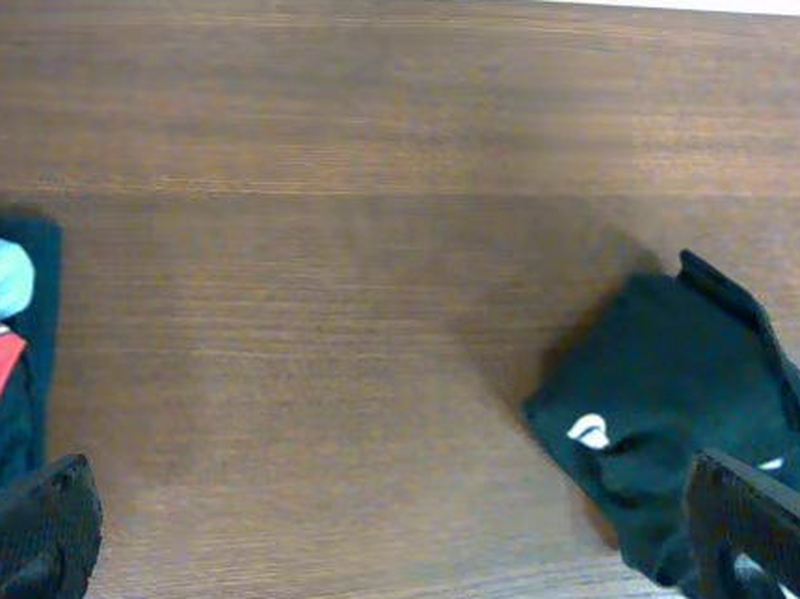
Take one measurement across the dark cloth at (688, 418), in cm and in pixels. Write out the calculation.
Real span ≈ 13.5 cm
Edges: (590, 495), (780, 348)
Apparent span = √((780 − 590)² + (495 − 348)²) = 240 px
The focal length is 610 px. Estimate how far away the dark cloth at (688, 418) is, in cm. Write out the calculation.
Depth = focal length × real span / apparent span = 610 × 13.5 / 240 = 34.3 cm
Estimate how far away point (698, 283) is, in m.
0.367
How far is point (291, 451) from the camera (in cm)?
35.6
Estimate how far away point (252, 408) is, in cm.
35.7
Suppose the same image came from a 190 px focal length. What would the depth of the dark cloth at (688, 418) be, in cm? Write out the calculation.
Depth = focal length × real span / apparent span = 190 × 13.5 / 240 = 10.7 cm
